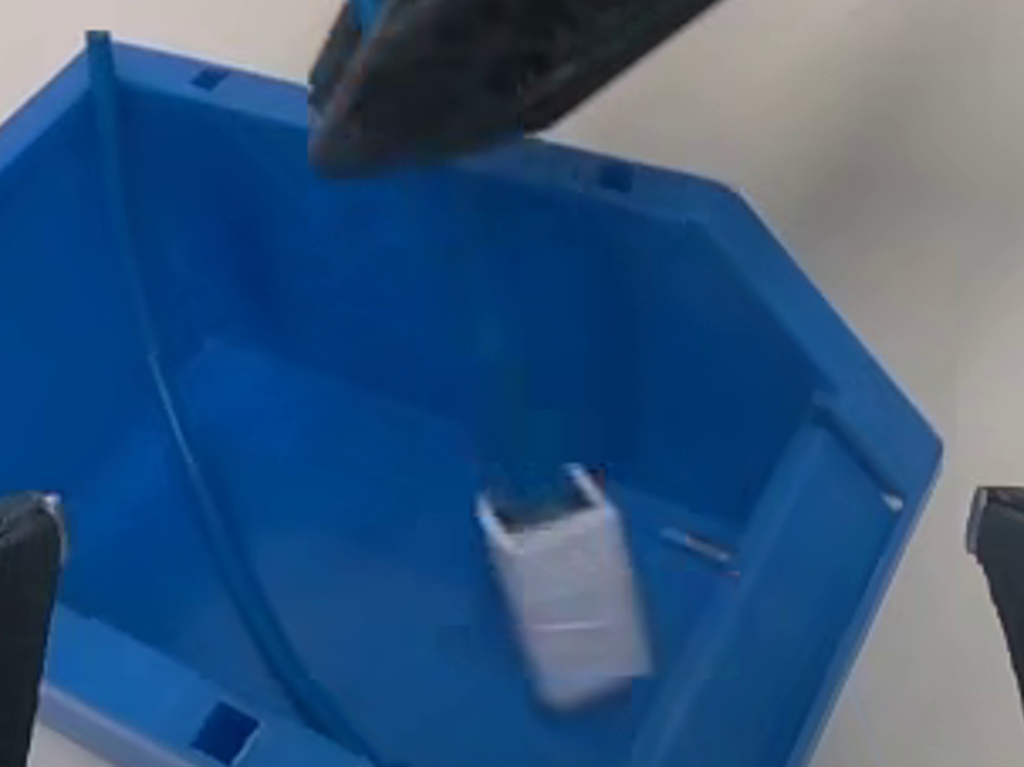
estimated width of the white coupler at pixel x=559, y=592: 2.2 cm
